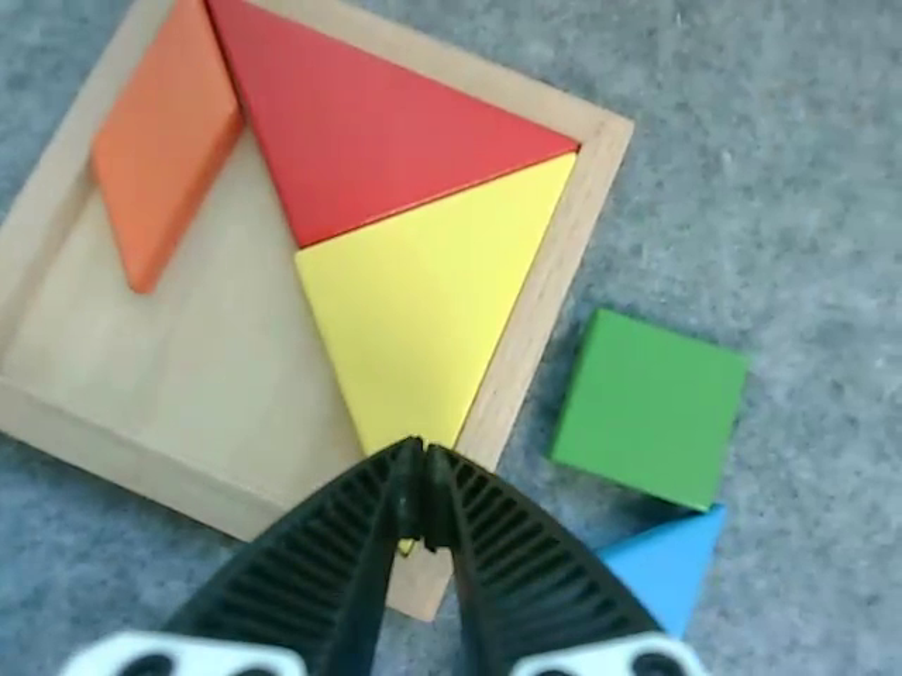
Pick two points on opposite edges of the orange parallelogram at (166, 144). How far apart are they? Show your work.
True size ≈ 2.7 cm
Endpoints: (109, 111), (216, 173)
Apparent size = sqrt((216 - 109)^2 + (173 - 111)^2) = 124 px
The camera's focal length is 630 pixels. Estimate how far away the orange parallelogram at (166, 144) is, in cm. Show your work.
Depth = focal length * true size / apparent size = 630 * 2.7 / 124 = 13.7 cm
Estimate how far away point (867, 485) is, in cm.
14.7
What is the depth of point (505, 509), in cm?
10.1
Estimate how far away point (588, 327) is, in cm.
14.3
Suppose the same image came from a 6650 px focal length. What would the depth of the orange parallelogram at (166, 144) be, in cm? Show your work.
Depth = focal length * true size / apparent size = 6650 * 2.7 / 124 = 144.8 cm
